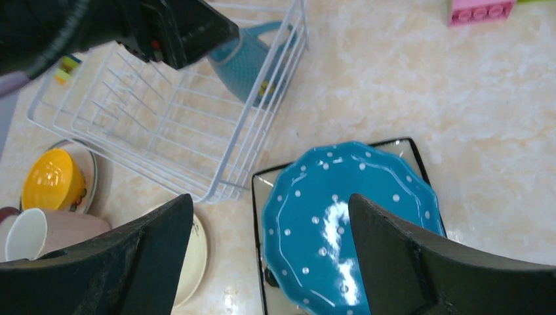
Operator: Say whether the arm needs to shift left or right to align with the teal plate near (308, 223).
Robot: I'm going with right.
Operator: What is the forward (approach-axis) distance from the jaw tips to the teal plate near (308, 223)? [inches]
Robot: I'd say 3.2 inches.
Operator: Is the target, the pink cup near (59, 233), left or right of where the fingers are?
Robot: Looks like left.
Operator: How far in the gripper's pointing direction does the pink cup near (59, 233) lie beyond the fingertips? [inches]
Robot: Looks like 3.6 inches.
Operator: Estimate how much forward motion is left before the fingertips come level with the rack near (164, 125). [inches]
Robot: The rack near (164, 125) is 11.6 inches ahead.
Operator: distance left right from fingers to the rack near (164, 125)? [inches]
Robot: I'd say 7.8 inches to the left.
